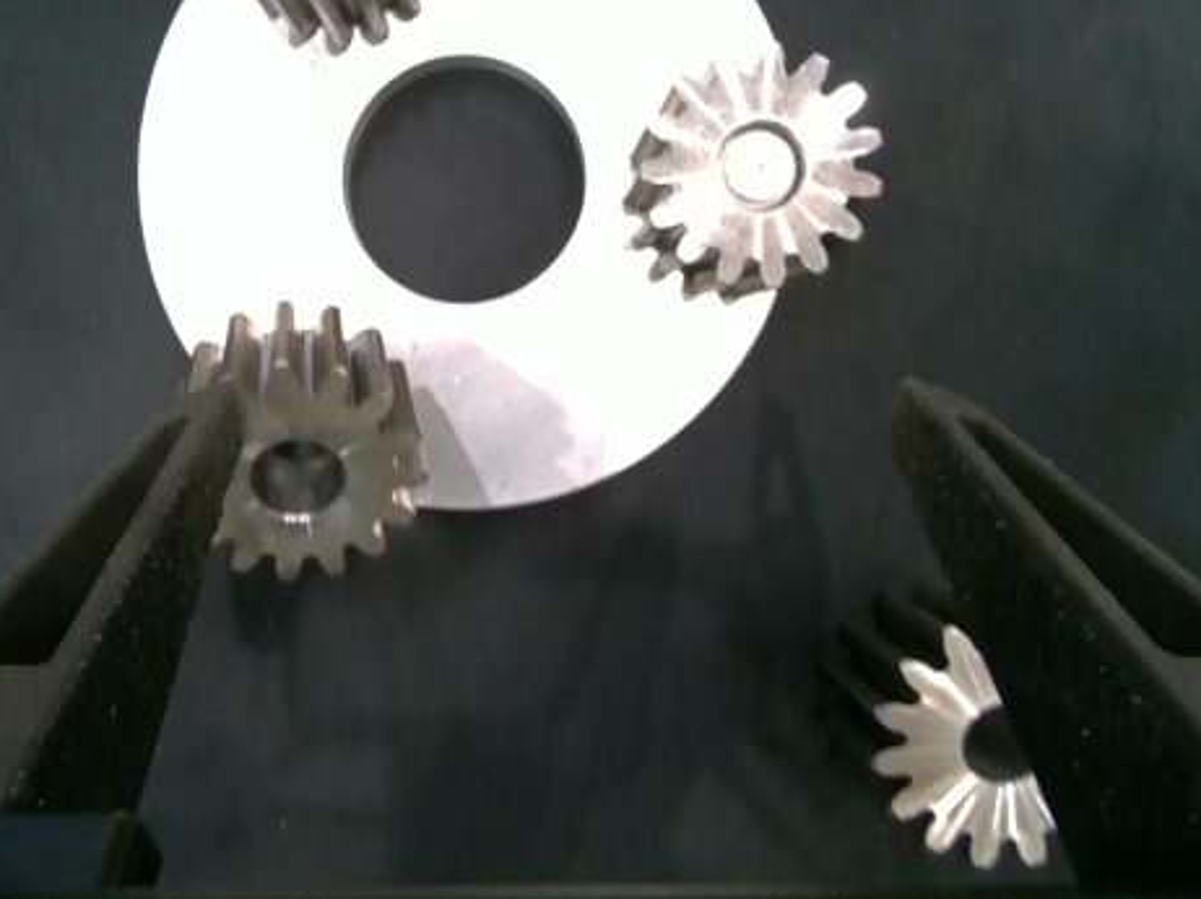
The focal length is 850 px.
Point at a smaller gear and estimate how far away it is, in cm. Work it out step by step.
Position in the image: (315, 471)
Edges: (287, 304), (333, 573)
Apparent size = √((333 − 287)² + (573 − 304)²) = 273 px
Physical size ≈ 5.0 cm
Depth = focal length × physical size ÷ apparent size = 850 × 5.0 ÷ 273 = 15.6 cm
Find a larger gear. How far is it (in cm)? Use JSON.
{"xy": [957, 741], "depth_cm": 16.2}
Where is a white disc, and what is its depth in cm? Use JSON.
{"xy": [243, 263], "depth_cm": 18.0}
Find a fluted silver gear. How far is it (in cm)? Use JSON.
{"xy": [757, 170], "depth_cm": 14.7}
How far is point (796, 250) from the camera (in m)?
0.148
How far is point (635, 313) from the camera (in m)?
0.178
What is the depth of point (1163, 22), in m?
0.175
